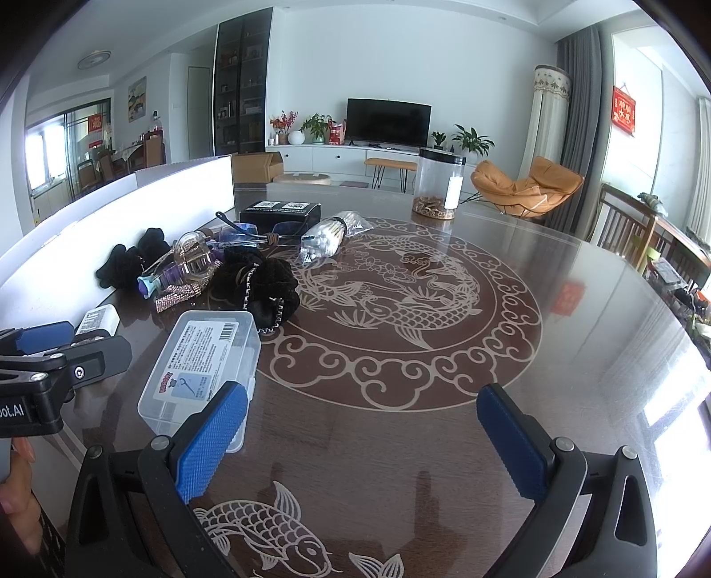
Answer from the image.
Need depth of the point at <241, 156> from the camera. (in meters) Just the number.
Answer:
2.398
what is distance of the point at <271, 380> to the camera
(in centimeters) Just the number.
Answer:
17.0
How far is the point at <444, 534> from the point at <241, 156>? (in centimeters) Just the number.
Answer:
314.3
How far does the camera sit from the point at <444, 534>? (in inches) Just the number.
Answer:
3.8
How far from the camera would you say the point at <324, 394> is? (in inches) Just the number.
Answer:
6.5
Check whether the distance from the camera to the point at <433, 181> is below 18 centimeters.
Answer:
no
